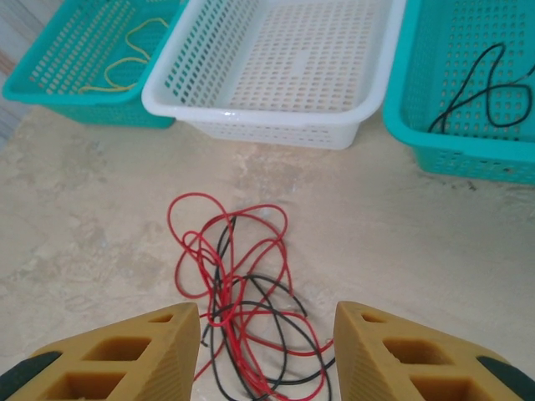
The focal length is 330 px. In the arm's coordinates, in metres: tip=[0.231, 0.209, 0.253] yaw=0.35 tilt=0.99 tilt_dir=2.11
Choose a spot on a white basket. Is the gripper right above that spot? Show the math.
White basket: pixel (272, 71)
Going straight down, the gripper lands at: (344, 357)
Gap right in the image ≈ -0.060 m
Gap up in the image ≈ 0.369 m
Image right, in the arm's axes = (cos(yaw), sin(yaw)) = (cos(0.35), sin(0.35)) = (0.939, 0.343)
Image up, in the arm's axes = (-sin(yaw), cos(yaw)) = (-0.343, 0.939)
Move = gap right * image right + gap up * image up = -0.060 * (0.939, 0.343) + 0.369 * (-0.343, 0.939) = (-0.183, 0.326) m
New position = tip + move = (0.231, 0.209) + (-0.183, 0.326) = (0.048, 0.535) m
Distance to move = sqrt((-0.183)^2 + 0.326^2) = 0.374 m
Lined up (within 0.02 m)? 0.374 >= 0.02, so no
